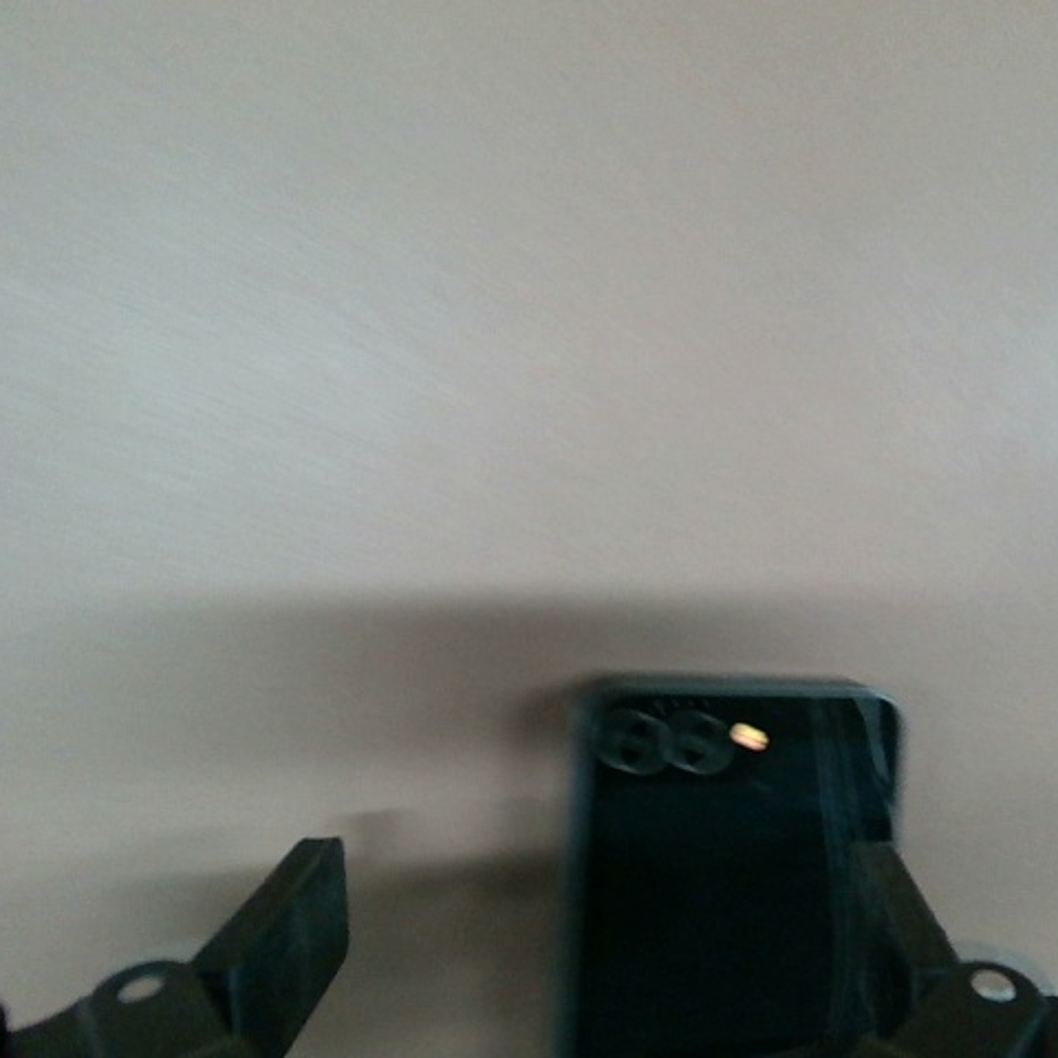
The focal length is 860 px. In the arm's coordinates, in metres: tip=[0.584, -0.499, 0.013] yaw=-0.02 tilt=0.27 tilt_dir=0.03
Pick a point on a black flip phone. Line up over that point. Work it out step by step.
Black flip phone: pixel (724, 862)
Spot straight below the gripper: (599, 861)
Offset right in the picture ≈ 0.023 m
Offset up in the picture ≈ -0.002 m
Picture right, in the arm's axes = (cos(yaw), sin(yaw)) = (cos(-0.02), sin(-0.02)) = (1.000, -0.020)
Picture up, in the arm's axes = (-sin(yaw), cos(yaw)) = (0.020, 1.000)
Move = offset right × picture right + offset up × picture up = 0.023 × (1.000, -0.020) + (-0.002) × (0.020, 1.000) = (0.023, -0.002) m
Goal = tip + move = (0.584, -0.499) + (0.023, -0.002) = (0.607, -0.501) m
Distance to move = √(0.023² + (-0.002)²) = 0.023 m
Lined up before the move (within 0.02 m)? 0.023 ≥ 0.02, so no
